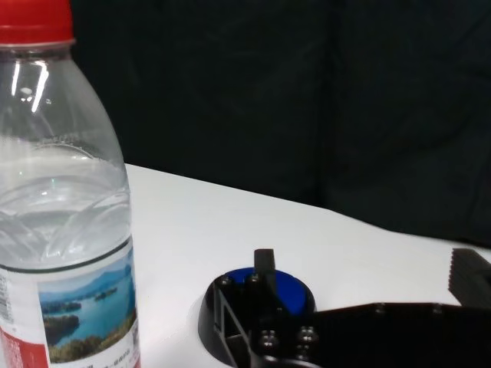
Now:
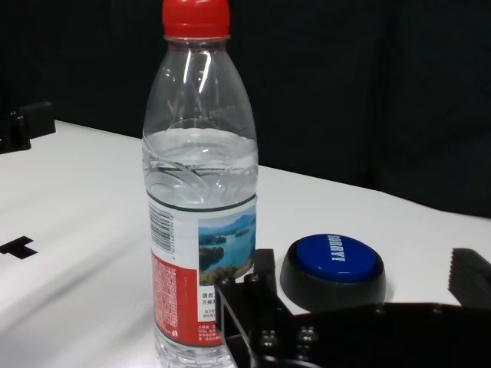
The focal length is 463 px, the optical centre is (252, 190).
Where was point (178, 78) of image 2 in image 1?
[3, 97]
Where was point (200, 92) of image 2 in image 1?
[33, 114]
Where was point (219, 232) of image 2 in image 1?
[69, 297]
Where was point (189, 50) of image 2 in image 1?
[17, 61]
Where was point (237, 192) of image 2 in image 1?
[95, 243]
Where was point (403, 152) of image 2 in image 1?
[350, 169]
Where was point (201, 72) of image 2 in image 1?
[33, 89]
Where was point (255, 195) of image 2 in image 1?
[126, 243]
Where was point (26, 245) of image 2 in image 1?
out of view
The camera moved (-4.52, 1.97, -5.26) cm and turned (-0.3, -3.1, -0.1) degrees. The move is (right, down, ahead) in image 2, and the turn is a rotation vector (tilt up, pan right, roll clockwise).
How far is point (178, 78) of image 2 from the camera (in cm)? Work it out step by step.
Same point in image 1: (3, 97)
Lens distortion: small
Without the rotation = (3, 97) rotated by (0.3, 3.1, 0.1) degrees = (34, 97)
Disparity in x = 34 − 178 = -144 px
Pixels from centre = 34 − 252 = -218 px
Depth = (focal length × move right − pixels from centre × move ahead) ÷ disparity = (463 × (-4.52) − (-218) × (-5.26)) ÷ (-144) = (-2092.76 − 1146.68) ÷ (-144) = -3239.44 ÷ (-144) = 22.5 cm
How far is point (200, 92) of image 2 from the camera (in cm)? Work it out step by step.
Same point in image 1: (33, 114)
Lens distortion: small
Without the rotation = (33, 114) rotated by (0.3, 3.1, 0.1) degrees = (63, 113)
Disparity in x = 63 − 200 = -137 px
Pixels from centre = 63 − 252 = -189 px
Depth = (focal length × move right − pixels from centre × move ahead) ÷ disparity = (463 × (-4.52) − (-189) × (-5.26)) ÷ (-137) = (-2092.76 − 994.14) ÷ (-137) = -3086.9 ÷ (-137) = 22.5 cm
